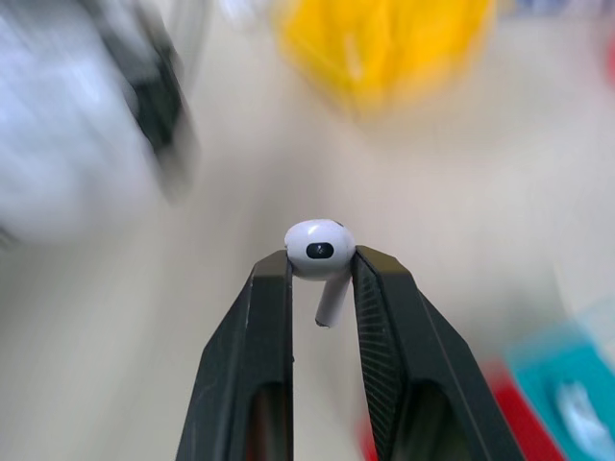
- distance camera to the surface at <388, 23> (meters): 0.292
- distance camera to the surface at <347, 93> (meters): 0.317
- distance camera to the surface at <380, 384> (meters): 0.069
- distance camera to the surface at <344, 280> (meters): 0.103
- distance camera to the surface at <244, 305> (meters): 0.070
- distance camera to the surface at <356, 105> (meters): 0.310
